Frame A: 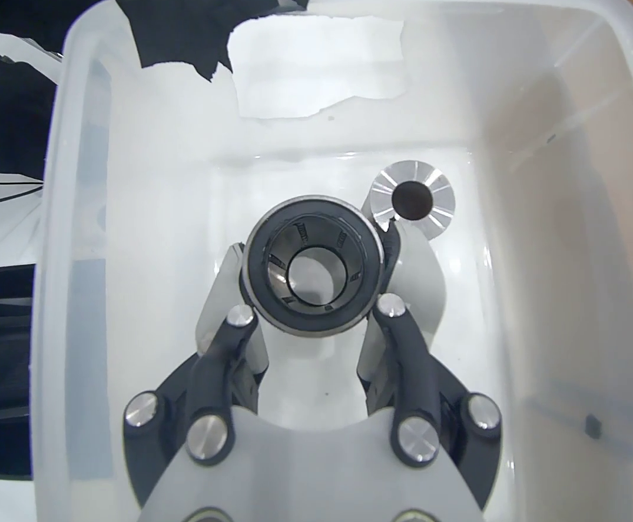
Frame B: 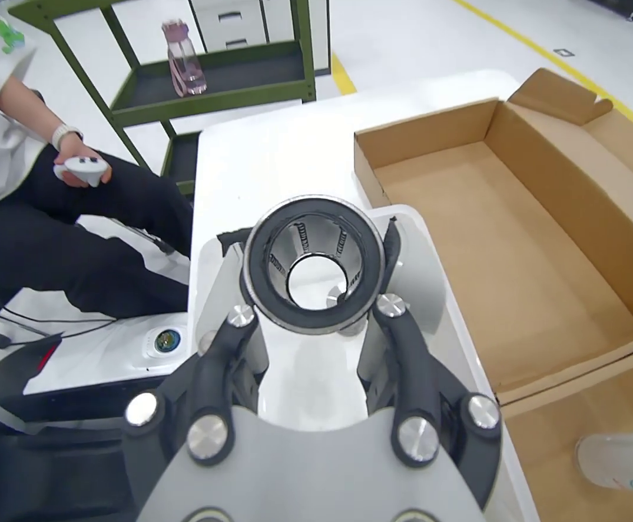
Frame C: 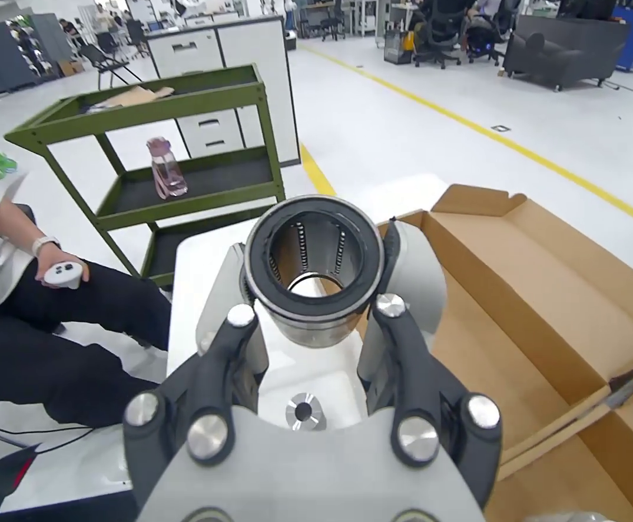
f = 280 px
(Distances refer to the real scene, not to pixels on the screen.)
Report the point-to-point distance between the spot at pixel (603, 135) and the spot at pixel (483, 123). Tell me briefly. Looks like 82.6cm.
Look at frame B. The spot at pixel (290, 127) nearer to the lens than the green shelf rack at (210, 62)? yes
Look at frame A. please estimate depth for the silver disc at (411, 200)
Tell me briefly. Roughly 12.1cm from the viewpoint.
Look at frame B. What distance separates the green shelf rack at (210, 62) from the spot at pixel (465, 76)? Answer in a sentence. It's about 95.0cm.
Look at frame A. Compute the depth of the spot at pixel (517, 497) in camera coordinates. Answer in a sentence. It's about 15.0cm away.
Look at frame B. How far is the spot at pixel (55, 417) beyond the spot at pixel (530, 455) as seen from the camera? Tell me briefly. Approximately 36.9cm.
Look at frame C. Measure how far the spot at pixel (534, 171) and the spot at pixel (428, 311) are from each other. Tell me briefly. Best guess: 200.1cm.
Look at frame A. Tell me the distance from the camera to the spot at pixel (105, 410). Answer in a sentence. It's about 9.6cm away.
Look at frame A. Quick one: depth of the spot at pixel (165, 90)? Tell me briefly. Approximately 11.5cm.
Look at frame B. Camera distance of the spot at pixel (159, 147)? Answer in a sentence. I'd estimate 147.5cm.
